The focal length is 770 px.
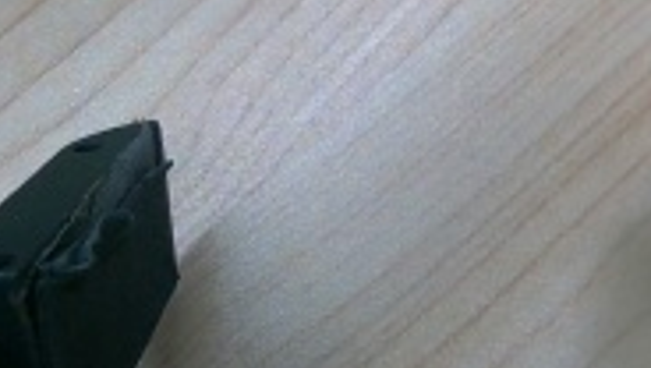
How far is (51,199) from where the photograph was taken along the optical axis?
7.7cm

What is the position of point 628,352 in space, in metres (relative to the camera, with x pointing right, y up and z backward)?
(0.039, -0.022, -0.097)

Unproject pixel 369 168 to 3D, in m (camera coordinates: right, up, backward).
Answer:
(0.007, 0.002, -0.111)

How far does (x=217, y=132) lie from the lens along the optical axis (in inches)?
4.55

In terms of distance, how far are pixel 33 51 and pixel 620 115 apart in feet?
0.299

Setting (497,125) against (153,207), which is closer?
(153,207)

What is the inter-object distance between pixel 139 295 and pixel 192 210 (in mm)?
28

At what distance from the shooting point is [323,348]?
100 millimetres

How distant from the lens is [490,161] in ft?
0.362

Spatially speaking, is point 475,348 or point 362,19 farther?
point 362,19

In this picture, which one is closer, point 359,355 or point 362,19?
point 359,355

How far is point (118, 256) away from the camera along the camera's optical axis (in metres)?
0.079

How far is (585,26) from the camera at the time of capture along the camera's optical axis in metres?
0.119

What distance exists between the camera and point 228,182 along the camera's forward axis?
0.112 m

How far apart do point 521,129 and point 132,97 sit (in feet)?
0.193

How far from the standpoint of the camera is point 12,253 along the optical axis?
0.224 ft

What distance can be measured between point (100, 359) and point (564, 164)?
6.8 cm

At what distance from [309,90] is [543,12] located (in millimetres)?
40

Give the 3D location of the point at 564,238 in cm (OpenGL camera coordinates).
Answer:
(3.3, -0.8, -10.4)

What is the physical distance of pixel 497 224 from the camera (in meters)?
0.106
